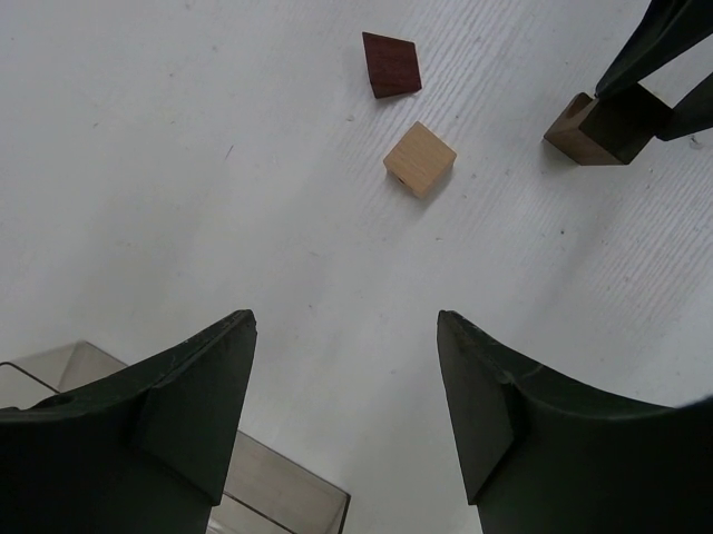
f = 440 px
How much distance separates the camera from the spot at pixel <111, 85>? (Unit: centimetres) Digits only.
29.2

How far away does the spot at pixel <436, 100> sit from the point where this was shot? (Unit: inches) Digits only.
10.4

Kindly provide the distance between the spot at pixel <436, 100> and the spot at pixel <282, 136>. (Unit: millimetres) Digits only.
99

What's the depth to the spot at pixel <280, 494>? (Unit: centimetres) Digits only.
25.9

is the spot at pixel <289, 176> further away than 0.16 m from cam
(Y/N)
Y

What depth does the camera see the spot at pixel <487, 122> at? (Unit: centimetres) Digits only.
26.2

